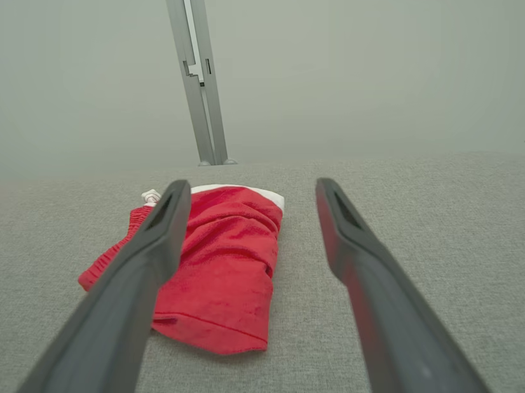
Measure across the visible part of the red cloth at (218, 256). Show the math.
True size ≈ 13.9 cm
Edge pixels: (207, 350), (227, 186)
Size in pixels = √((227 - 207)² + (350 - 186)²) = 165 px
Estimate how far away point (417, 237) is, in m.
0.302
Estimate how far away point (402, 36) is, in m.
0.666
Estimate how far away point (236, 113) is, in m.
0.782
